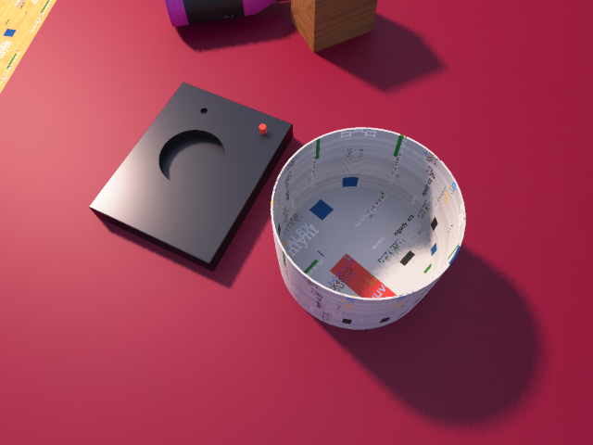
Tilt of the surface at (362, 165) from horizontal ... 89°
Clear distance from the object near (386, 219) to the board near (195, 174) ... 30 millimetres
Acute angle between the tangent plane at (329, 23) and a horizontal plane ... 90°
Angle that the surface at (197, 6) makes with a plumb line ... 17°
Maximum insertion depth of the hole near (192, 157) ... 9 millimetres
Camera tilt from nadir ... 26°
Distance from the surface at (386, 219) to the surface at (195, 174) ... 150 millimetres
